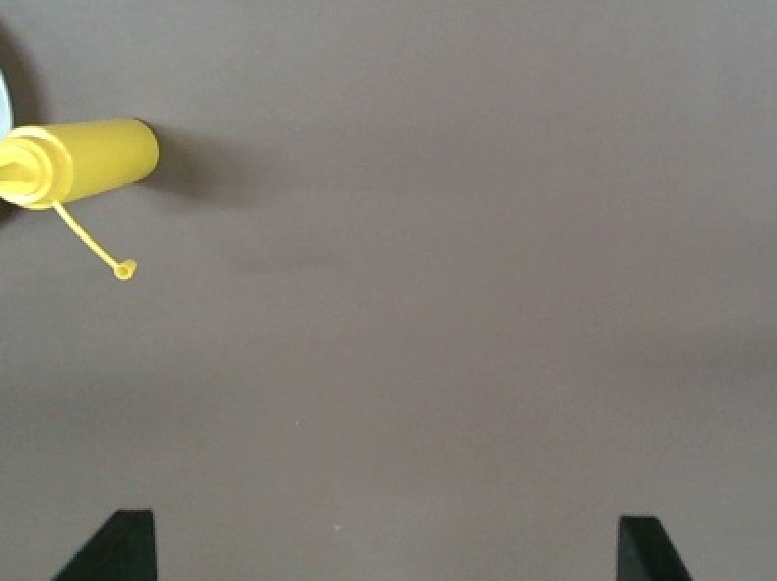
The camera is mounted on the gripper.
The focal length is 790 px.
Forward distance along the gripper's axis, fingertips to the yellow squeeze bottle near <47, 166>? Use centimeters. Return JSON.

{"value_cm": 28.6}

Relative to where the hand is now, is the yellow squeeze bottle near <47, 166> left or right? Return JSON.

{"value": "left"}

